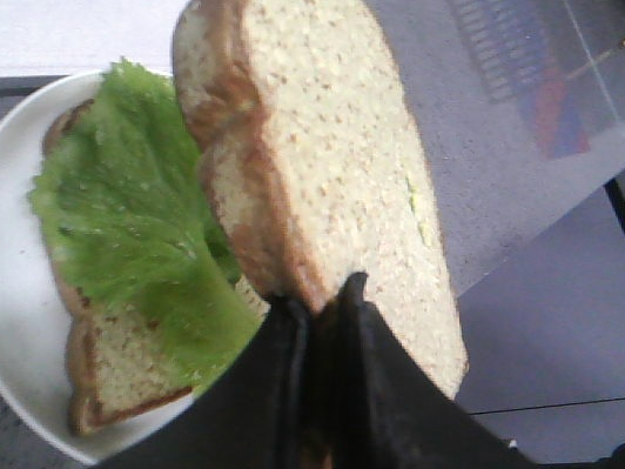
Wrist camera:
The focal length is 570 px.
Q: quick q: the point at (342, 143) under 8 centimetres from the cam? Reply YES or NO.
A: NO
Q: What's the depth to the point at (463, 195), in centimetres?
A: 50.6 centimetres
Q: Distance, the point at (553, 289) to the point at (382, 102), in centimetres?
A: 104.2 centimetres
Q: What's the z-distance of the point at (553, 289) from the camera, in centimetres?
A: 109.0 centimetres
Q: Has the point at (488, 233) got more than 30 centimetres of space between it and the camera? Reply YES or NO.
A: YES
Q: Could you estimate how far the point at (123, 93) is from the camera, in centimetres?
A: 24.8 centimetres
